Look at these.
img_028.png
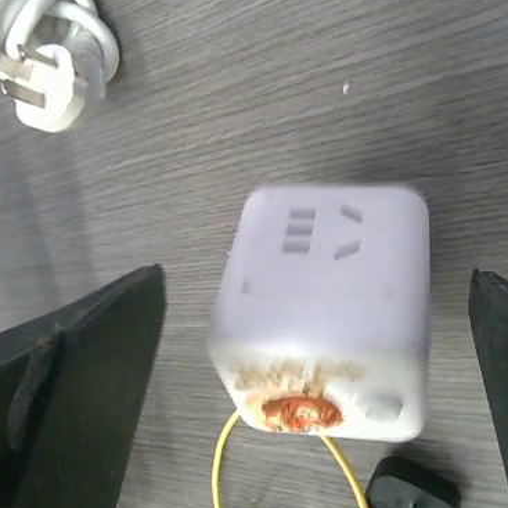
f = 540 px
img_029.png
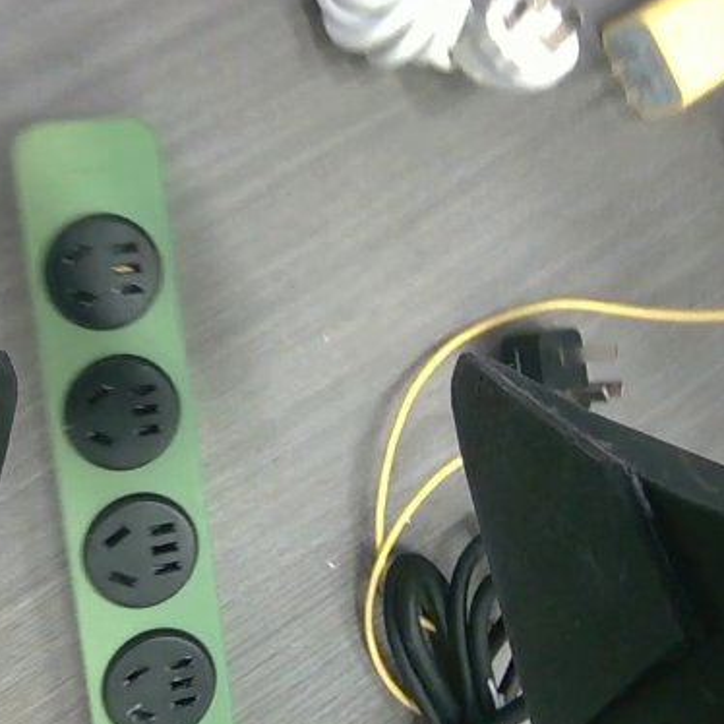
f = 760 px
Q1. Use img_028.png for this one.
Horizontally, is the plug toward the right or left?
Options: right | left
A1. left

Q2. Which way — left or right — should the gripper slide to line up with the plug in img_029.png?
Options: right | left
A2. right

